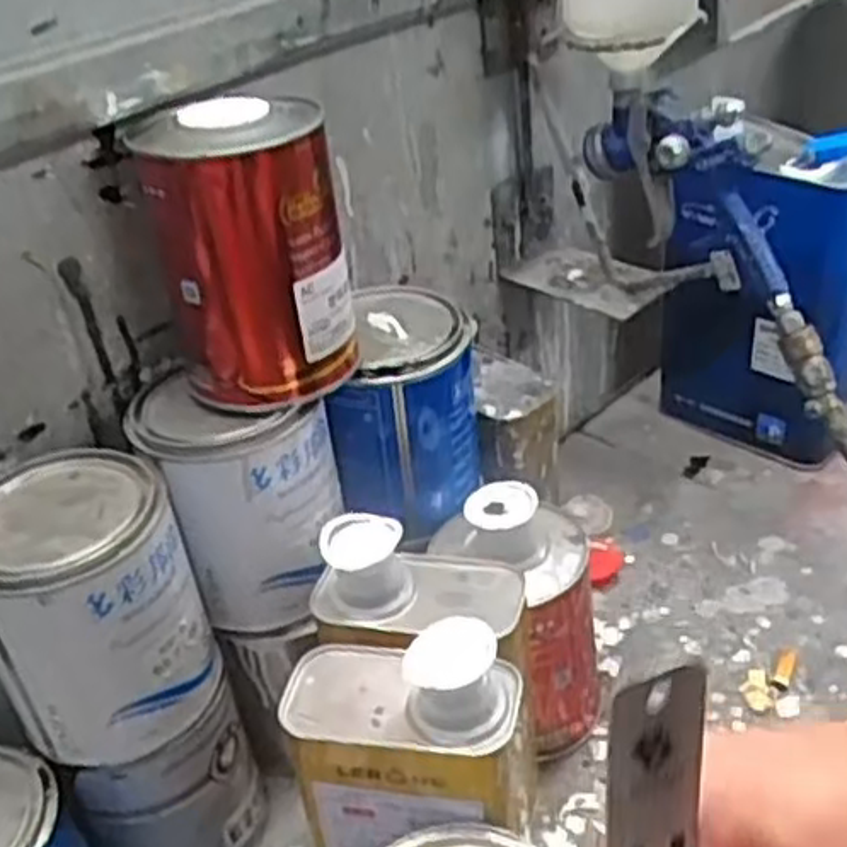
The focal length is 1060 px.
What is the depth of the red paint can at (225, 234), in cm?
57.2
